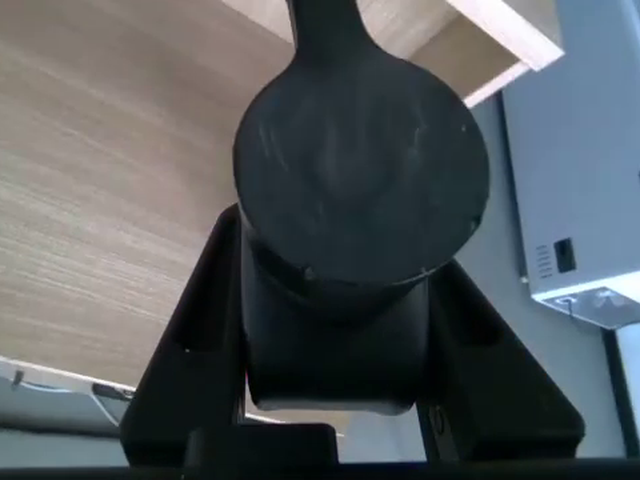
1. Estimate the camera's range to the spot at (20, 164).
35.6cm.
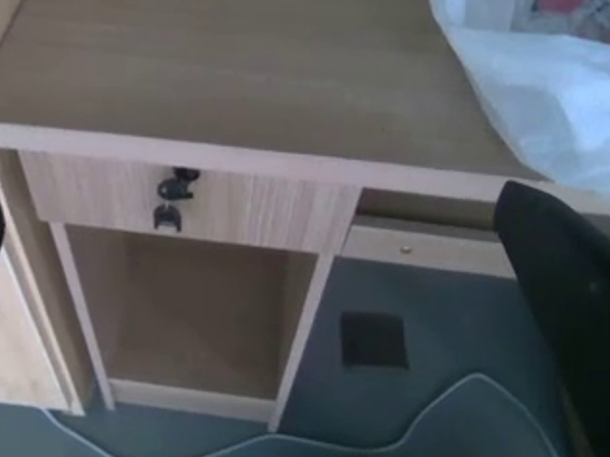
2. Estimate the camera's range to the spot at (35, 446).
97.2cm.
